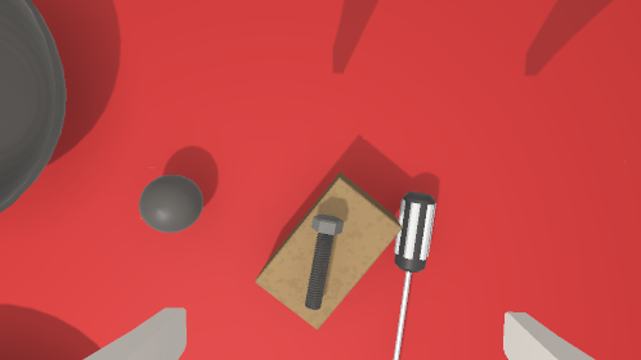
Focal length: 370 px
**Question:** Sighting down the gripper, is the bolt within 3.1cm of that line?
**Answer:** yes

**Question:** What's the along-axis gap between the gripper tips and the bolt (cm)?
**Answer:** 9.2cm

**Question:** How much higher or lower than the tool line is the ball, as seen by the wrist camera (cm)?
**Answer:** up: 2.0cm

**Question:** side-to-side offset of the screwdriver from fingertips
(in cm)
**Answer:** right: 4.2cm

